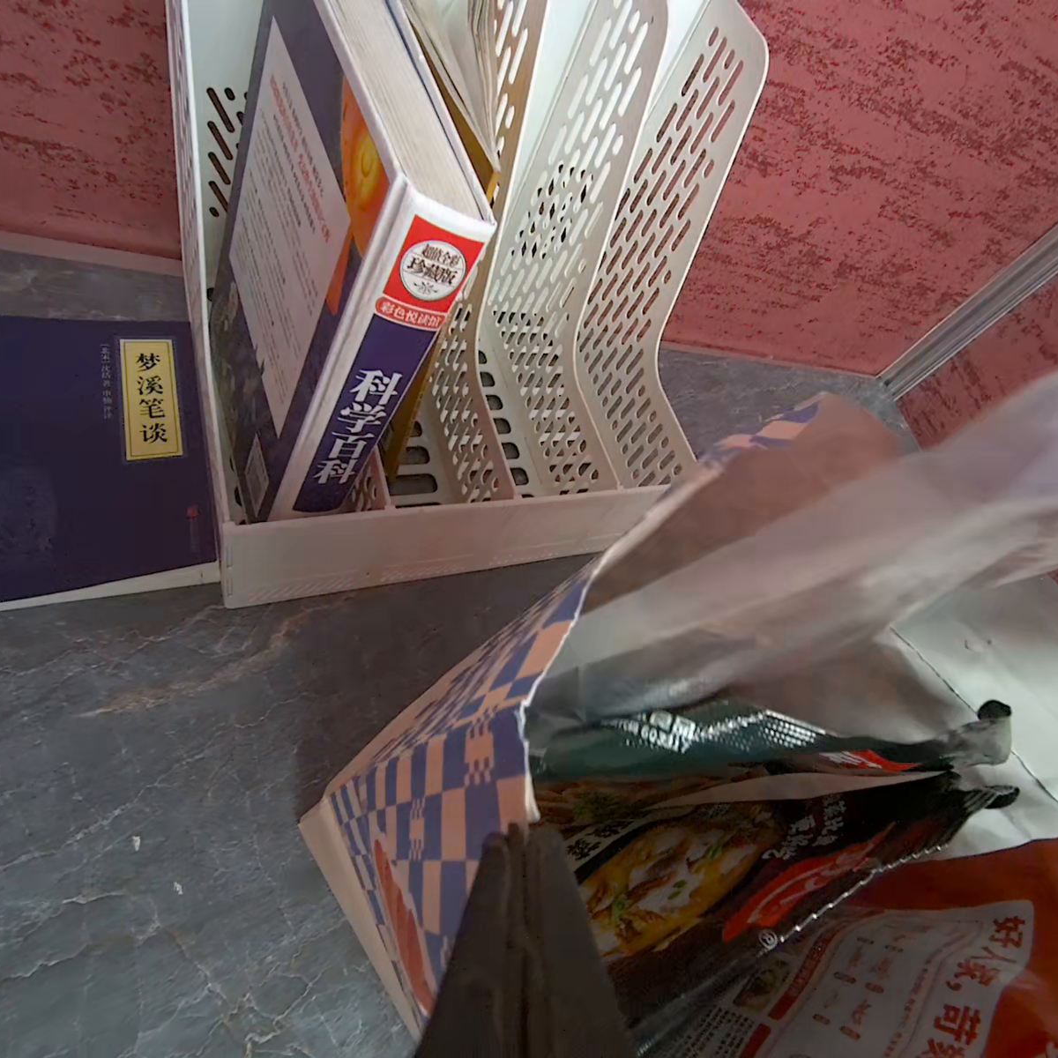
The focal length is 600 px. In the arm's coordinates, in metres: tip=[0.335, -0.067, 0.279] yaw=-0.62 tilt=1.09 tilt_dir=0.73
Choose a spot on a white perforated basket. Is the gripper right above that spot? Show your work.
White perforated basket: pixel (544, 453)
Spot straight below the gripper: (319, 915)
Error right in the picture: about 0.127 m
Error up in the picture: about 0.312 m
Picture right, in the arm's axes = (cos(yaw), sin(yaw)) = (cos(-0.62), sin(-0.62)) = (0.814, -0.581)
Picture up, in the arm's axes = (-sin(yaw), cos(yaw)) = (0.581, 0.814)
Move = error right * picture right + error up * picture up = 0.127 * (0.814, -0.581) + 0.312 * (0.581, 0.814) = (0.285, 0.180) m
New position = tip + move = (0.335, -0.067) + (0.285, 0.180) = (0.620, 0.113) m
Length of the move = sqrt(0.285^2 + 0.180^2) = 0.337 m
Lined up (within 0.02 m)? 0.337 >= 0.02, so no
